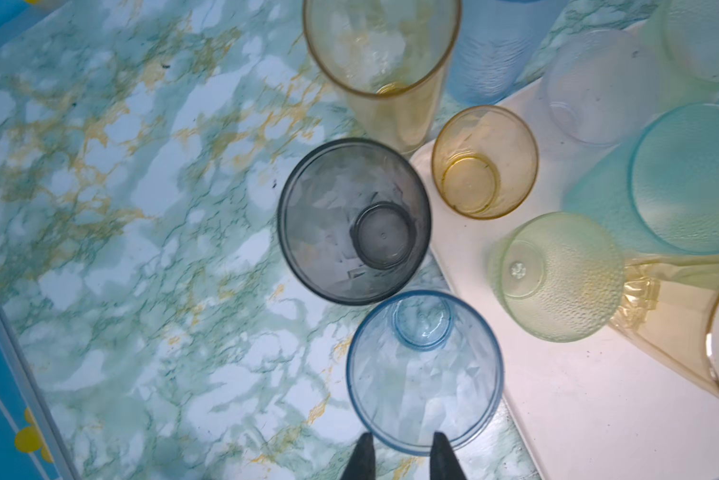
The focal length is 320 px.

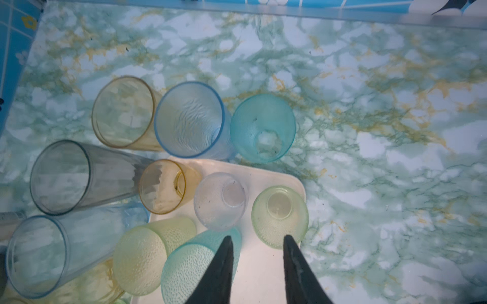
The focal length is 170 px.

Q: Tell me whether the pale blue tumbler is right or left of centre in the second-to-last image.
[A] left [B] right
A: B
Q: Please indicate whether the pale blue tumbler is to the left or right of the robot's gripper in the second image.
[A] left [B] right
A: A
